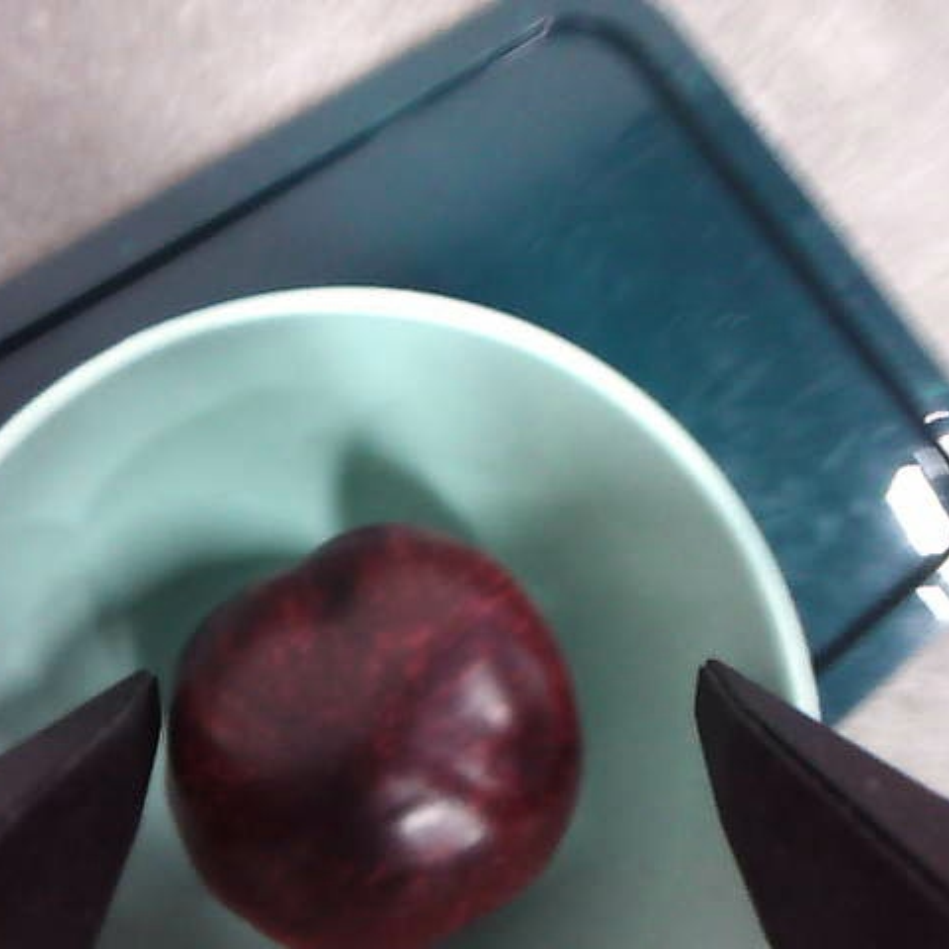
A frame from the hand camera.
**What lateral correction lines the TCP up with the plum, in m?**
left: 0.008 metres

